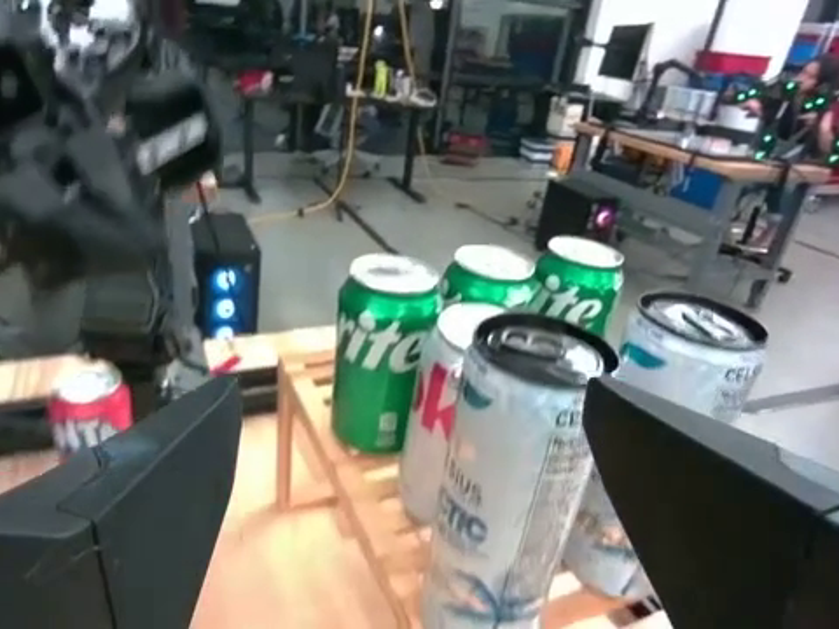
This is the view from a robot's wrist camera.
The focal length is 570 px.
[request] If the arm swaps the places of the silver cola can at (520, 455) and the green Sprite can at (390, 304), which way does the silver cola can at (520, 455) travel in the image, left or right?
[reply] left
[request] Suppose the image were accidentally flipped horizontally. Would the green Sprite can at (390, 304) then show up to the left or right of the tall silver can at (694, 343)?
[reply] right
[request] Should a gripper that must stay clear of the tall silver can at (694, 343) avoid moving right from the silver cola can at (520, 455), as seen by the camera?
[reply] yes
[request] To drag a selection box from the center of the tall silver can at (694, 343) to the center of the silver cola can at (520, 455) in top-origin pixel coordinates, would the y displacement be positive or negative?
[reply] positive
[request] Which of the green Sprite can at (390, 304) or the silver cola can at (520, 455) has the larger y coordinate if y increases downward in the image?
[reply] the silver cola can
